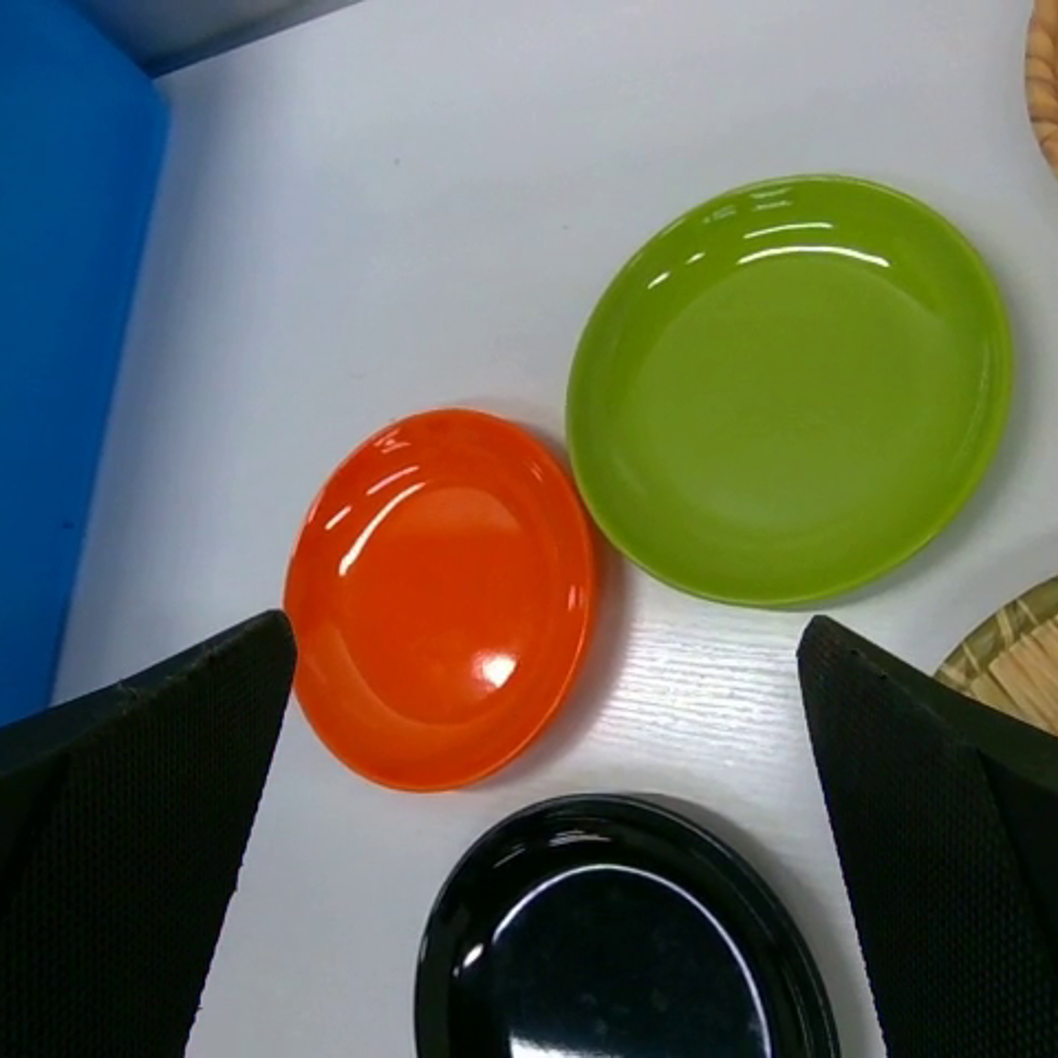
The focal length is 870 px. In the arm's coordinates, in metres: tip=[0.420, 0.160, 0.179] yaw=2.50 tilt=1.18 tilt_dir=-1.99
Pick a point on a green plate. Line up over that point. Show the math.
Green plate: pixel (790, 384)
Going straight down, the gripper lands at: (794, 689)
Offset right in the picture ~ 0.006 m
Offset up in the picture ~ 0.103 m
Picture right, in the arm's axes = (cos(yaw), sin(yaw)) = (cos(2.50), sin(2.50)) = (-0.801, 0.598)
Picture up, in the arm's axes = (-sin(yaw), cos(yaw)) = (-0.598, -0.801)
Move = offset right * picture right + offset up * picture up = 0.006 * (-0.801, 0.598) + 0.103 * (-0.598, -0.801) = (-0.066, -0.079) m
New position = tip + move = (0.420, 0.160) + (-0.066, -0.079) = (0.354, 0.081) m
Distance to move = sqrt((-0.066)**2 + (-0.079)**2) = 0.103 m
Lined up before moving (within 0.02 m)? 0.103 >= 0.02, so no
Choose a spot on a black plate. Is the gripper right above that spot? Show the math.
Black plate: pixel (598, 931)
Going straight down, the gripper lands at: (794, 689)
Offset right in the picture ~ -0.069 m
Offset up in the picture ~ -0.079 m
Picture right, in the arm's axes = (cos(yaw), sin(yaw)) = (cos(2.50), sin(2.50)) = (-0.801, 0.598)
Picture up, in the arm's axes = (-sin(yaw), cos(yaw)) = (-0.598, -0.801)
Move = offset right * picture right + offset up * picture up = -0.069 * (-0.801, 0.598) + (-0.079) * (-0.598, -0.801) = (0.103, 0.022) m
New position = tip + move = (0.420, 0.160) + (0.103, 0.022) = (0.523, 0.182) m
Distance to move = sqrt(0.103**2 + 0.022**2) = 0.105 m
Lined up (within 0.02 m)? 0.105 >= 0.02, so no
